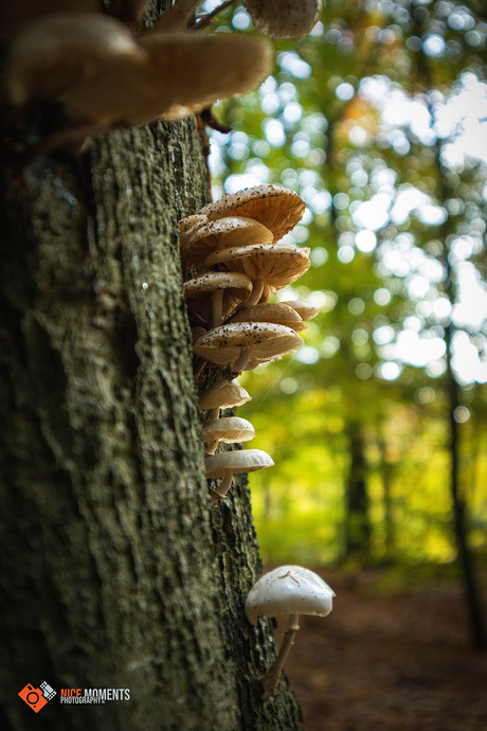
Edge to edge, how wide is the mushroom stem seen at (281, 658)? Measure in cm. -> 0.6 cm
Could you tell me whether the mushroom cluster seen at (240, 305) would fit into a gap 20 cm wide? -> Yes
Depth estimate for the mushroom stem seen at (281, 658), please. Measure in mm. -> 394 mm
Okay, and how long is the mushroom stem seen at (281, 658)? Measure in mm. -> 60 mm
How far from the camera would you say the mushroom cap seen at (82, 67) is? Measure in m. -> 0.265 m
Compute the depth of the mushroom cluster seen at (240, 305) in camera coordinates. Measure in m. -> 0.441 m
